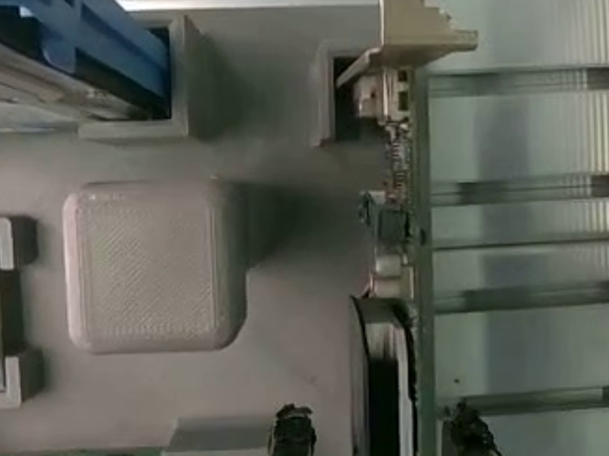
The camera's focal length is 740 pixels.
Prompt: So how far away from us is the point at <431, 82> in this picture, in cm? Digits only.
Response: 26.4

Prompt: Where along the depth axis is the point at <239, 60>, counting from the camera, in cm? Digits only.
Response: 26.0

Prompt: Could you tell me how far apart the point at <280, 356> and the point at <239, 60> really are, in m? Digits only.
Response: 0.107

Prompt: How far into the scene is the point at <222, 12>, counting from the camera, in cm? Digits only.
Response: 25.8

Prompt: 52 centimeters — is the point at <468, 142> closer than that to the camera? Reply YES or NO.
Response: YES

